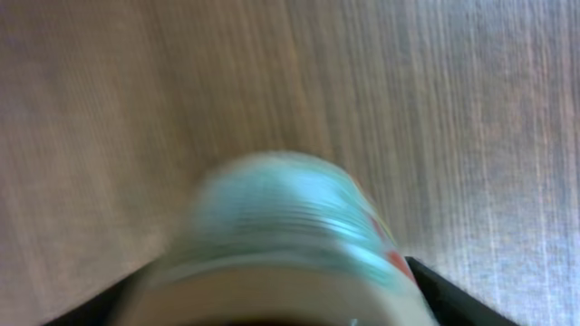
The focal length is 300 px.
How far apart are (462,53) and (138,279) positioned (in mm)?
119

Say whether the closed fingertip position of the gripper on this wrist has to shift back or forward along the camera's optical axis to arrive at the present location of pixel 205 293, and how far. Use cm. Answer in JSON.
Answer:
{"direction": "back", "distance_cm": 3.3}

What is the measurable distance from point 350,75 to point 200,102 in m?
0.056

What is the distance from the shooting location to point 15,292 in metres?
0.137

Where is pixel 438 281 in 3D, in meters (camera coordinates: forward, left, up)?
(0.074, -0.038, -0.030)

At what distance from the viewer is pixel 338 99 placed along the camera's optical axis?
104 millimetres

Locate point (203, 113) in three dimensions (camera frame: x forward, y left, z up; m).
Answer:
(0.112, 0.032, 0.018)

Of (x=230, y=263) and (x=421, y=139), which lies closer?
(x=230, y=263)

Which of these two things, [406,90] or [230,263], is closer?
[230,263]

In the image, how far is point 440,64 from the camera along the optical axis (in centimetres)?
9.8

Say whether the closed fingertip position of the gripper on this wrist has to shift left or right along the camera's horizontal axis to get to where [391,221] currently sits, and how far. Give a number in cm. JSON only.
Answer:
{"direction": "right", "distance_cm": 3.8}

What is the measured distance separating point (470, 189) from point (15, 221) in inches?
7.48

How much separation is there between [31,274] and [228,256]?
0.415 feet

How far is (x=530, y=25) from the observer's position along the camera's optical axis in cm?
9.3

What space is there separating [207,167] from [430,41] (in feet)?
0.302

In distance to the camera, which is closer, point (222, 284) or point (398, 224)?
point (222, 284)

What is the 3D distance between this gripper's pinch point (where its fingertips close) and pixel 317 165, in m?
0.038

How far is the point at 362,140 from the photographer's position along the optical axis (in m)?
0.104

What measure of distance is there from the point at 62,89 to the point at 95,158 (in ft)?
0.101

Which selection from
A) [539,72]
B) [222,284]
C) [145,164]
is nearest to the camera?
[222,284]

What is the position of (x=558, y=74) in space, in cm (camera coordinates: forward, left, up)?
(9.4, -8.7, 2.8)

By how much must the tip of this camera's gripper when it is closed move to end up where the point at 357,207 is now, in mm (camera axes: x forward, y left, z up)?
(5, -24, 19)

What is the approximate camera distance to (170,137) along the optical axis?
116 mm

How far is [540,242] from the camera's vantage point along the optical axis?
100 mm

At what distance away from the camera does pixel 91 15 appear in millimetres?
113

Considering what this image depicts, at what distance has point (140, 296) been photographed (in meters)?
0.071

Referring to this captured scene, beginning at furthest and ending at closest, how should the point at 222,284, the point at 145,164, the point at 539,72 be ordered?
the point at 145,164 > the point at 539,72 > the point at 222,284
